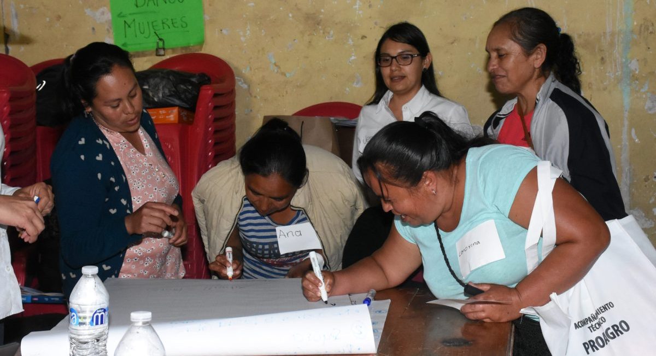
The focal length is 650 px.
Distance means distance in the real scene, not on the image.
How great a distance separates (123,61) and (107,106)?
0.62 ft

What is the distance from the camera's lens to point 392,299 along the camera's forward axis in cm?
202

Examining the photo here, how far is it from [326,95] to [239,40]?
2.11 ft

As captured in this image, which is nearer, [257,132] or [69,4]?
[257,132]

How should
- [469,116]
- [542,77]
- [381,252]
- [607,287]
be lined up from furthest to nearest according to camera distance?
[469,116], [542,77], [381,252], [607,287]

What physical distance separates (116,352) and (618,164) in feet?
10.0

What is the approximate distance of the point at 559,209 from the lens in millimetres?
1781

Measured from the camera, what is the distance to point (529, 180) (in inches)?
71.5

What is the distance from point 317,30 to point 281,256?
5.57 feet

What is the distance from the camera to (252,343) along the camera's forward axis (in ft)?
5.28

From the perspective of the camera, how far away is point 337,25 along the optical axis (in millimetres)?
3867

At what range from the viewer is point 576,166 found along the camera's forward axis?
2.34m

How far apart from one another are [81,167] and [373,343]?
4.12 ft

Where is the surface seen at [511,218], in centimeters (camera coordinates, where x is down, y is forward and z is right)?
(12, 185, 52)

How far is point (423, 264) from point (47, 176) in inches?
91.2

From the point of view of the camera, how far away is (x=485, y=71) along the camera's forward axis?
369 cm

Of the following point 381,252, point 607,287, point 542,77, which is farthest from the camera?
point 542,77

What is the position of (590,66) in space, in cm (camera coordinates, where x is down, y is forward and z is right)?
(-60, 354, 143)

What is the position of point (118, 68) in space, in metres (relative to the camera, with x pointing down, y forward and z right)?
(-0.41, 2.41, -0.77)

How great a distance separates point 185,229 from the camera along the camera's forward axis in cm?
254

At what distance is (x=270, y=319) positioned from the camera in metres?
1.67

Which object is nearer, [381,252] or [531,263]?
[531,263]

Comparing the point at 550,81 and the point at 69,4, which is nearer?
the point at 550,81
